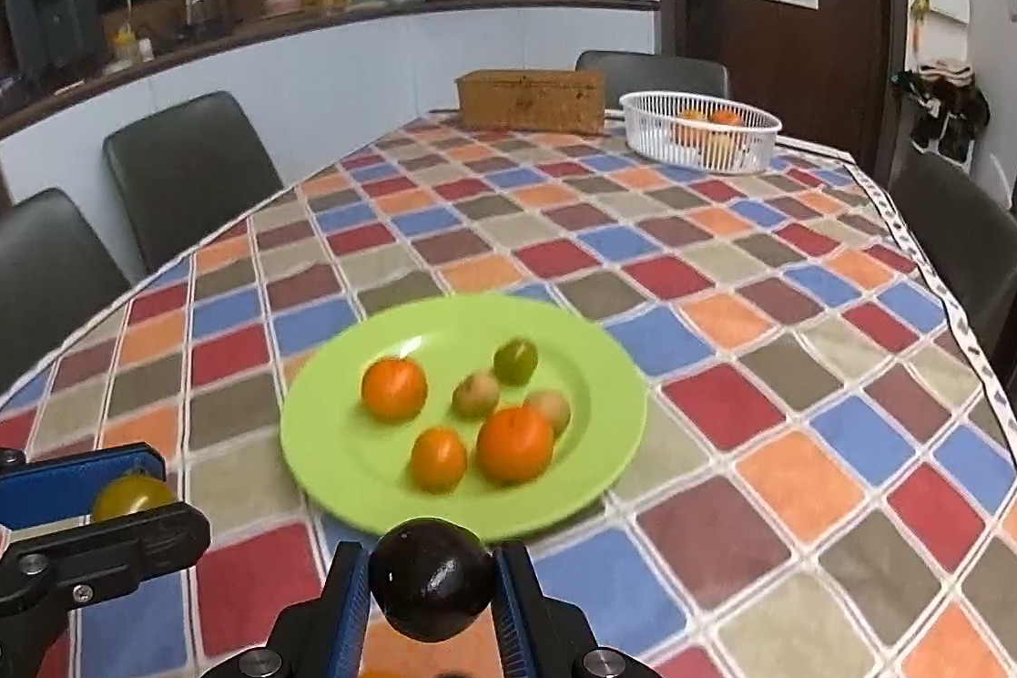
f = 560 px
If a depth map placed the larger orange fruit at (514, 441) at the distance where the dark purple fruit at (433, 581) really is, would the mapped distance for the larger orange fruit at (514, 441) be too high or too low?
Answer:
too low
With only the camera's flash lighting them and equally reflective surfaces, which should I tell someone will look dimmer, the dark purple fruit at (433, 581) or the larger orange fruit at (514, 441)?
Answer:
the larger orange fruit
